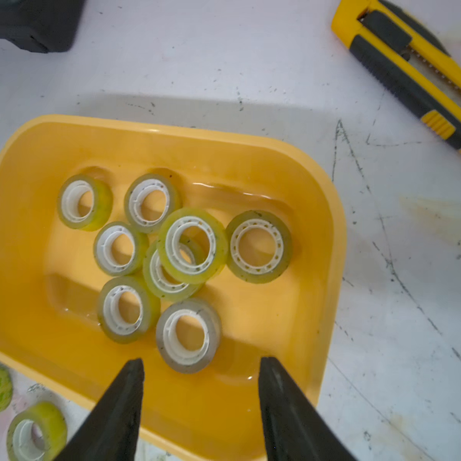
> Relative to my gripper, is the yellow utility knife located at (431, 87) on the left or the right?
Right
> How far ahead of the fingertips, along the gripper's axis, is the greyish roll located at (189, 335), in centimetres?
About 8.6 cm
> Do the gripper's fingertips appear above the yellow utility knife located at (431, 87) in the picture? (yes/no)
No
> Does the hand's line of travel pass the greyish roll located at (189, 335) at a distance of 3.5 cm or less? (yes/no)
No
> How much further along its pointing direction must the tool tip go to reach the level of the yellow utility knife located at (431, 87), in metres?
About 0.119 m
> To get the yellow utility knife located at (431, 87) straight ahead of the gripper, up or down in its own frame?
Up
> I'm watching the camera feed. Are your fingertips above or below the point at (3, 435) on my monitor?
Above
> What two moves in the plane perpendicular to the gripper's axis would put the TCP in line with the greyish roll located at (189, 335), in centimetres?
0.8 cm to the left, then 7.7 cm down
